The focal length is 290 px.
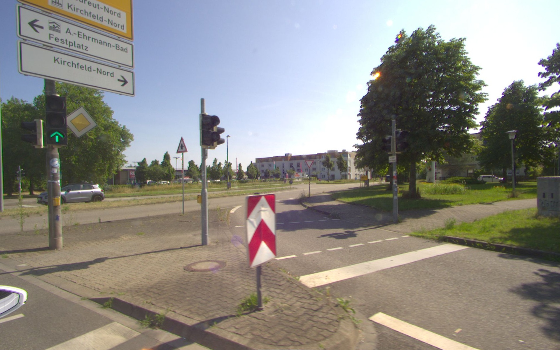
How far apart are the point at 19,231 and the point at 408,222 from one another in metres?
13.1

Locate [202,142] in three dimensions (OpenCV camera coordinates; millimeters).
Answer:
(-1869, -872, 6849)

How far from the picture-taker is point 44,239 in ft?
25.2

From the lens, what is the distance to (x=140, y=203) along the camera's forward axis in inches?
768

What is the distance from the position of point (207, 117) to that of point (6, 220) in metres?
12.7

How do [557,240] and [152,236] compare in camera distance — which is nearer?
[557,240]

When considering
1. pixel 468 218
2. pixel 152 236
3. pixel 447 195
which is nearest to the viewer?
pixel 152 236

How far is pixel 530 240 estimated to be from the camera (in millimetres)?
6485

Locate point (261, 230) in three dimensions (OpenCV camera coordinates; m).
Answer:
(-0.63, 1.60, 9.55)

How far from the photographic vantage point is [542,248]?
5.89 metres

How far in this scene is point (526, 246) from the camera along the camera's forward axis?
6099 millimetres

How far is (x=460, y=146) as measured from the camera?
15306 millimetres

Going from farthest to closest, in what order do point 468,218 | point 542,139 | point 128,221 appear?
point 542,139, point 128,221, point 468,218

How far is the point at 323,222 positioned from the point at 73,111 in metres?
8.70

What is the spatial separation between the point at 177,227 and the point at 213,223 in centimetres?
128

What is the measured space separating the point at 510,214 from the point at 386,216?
4.25 meters

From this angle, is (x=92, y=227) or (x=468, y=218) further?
(x=468, y=218)

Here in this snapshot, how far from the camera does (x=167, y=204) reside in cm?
2037

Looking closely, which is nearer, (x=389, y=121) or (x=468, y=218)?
(x=468, y=218)

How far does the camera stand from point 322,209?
14.9m

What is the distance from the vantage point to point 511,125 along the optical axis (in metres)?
32.3

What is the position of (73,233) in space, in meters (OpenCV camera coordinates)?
(-6.28, 1.54, 8.69)

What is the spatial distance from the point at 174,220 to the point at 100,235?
3295 mm
